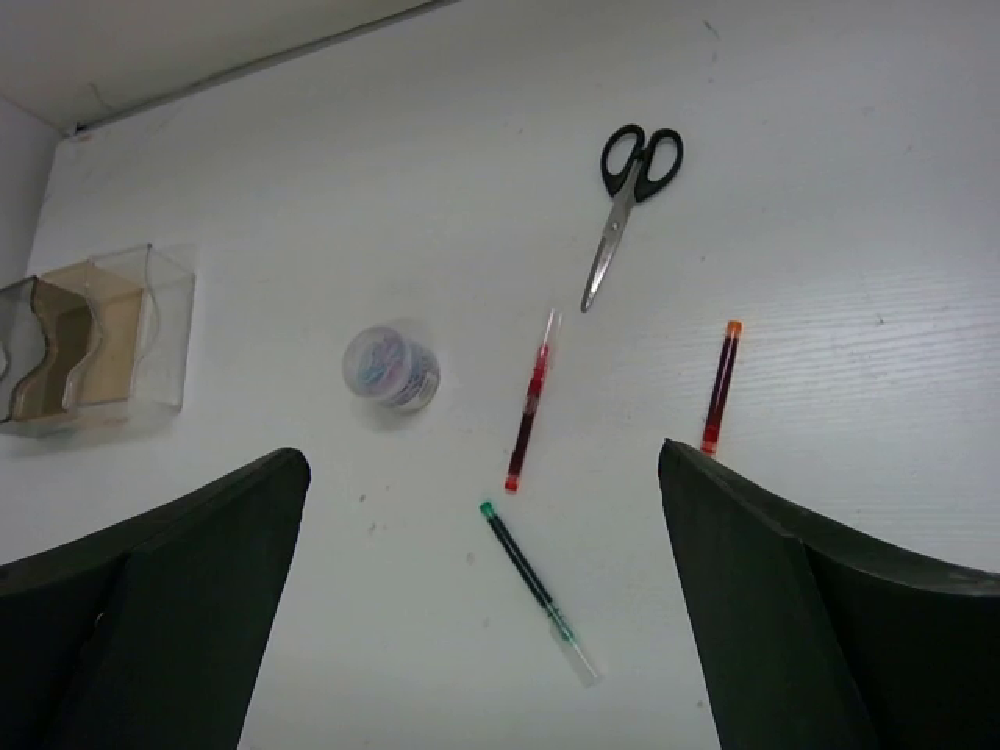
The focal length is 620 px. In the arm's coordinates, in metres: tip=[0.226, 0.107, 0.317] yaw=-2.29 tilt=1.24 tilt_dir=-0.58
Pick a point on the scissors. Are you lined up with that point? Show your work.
Scissors: pixel (630, 186)
Spot straight below the gripper: (667, 545)
Error right in the picture: about 0.001 m
Error up in the picture: about 0.272 m
Picture right, in the arm's axes = (cos(yaw), sin(yaw)) = (cos(-2.29), sin(-2.29)) = (-0.659, -0.752)
Picture up, in the arm's axes = (-sin(yaw), cos(yaw)) = (0.752, -0.659)
Move = error right * picture right + error up * picture up = 0.001 * (-0.659, -0.752) + 0.272 * (0.752, -0.659) = (0.204, -0.180) m
New position = tip + move = (0.226, 0.107) + (0.204, -0.180) = (0.430, -0.073) m
Distance to move = sqrt(0.204^2 + (-0.180)^2) = 0.272 m
Lined up (within 0.02 m)? 0.272 >= 0.02, so no
